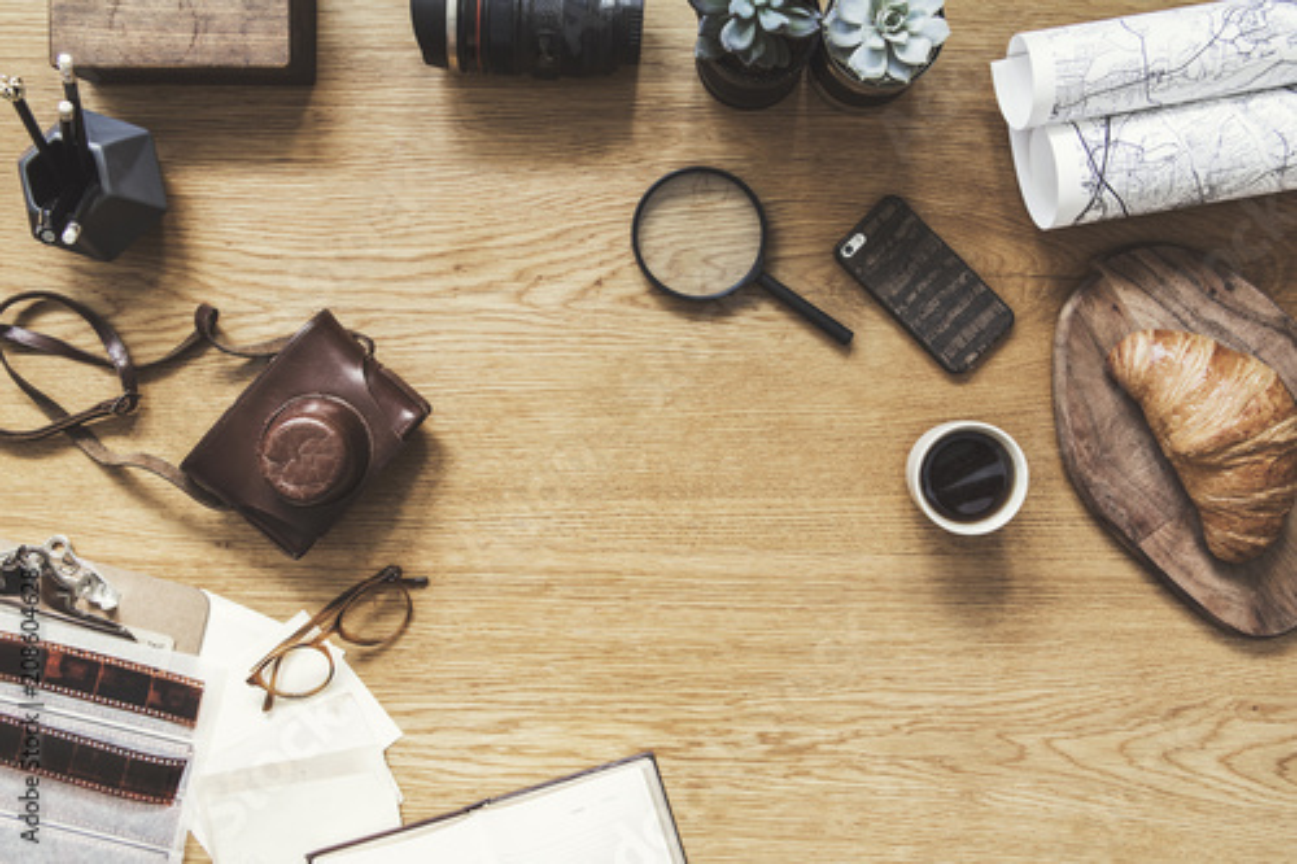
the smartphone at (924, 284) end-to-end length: 131 mm
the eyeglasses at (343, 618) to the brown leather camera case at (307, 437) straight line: 145 mm
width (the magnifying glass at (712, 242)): 93 mm
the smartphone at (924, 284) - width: 62 mm
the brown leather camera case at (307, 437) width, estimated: 141 mm
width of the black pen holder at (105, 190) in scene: 93 mm
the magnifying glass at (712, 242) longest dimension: 181 mm
